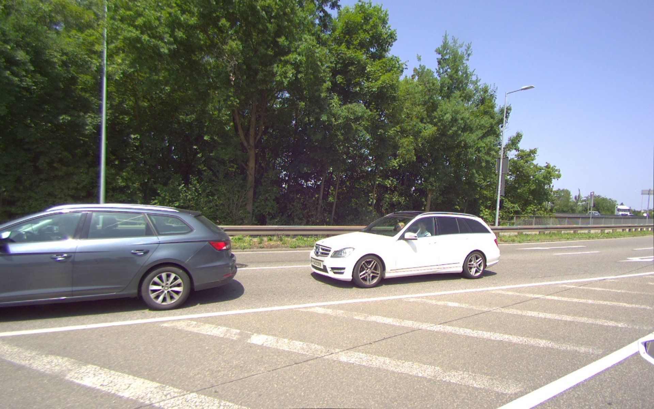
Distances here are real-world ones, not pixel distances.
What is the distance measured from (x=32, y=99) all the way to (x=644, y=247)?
25526 mm

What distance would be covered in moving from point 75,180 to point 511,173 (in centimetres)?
2644

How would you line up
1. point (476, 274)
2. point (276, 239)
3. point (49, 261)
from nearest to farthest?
point (49, 261) → point (476, 274) → point (276, 239)

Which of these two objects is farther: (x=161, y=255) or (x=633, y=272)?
(x=633, y=272)

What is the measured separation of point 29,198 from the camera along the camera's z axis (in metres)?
12.7

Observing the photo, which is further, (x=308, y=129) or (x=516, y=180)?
(x=516, y=180)

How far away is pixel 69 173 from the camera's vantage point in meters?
13.3

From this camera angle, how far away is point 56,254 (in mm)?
4331

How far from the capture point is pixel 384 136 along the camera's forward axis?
1489 centimetres

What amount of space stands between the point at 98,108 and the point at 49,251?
11342 millimetres

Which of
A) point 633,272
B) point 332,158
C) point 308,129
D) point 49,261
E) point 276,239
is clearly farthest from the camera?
point 332,158

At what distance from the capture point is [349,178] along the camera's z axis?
2936cm

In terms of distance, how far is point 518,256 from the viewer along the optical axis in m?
10.8

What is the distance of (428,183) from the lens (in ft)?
63.3

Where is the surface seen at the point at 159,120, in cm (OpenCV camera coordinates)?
(-936, -459, 1849)

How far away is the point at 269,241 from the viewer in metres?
12.0

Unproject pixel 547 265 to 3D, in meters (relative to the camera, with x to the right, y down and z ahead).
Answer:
(6.04, 1.55, 9.29)

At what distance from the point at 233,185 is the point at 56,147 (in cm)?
673

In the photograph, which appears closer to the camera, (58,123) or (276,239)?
(276,239)

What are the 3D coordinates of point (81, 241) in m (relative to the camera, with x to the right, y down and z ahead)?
(-3.26, 0.44, 4.41)

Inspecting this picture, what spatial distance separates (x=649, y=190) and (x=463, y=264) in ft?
103

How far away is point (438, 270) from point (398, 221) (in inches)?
56.9

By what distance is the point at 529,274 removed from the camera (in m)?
7.82
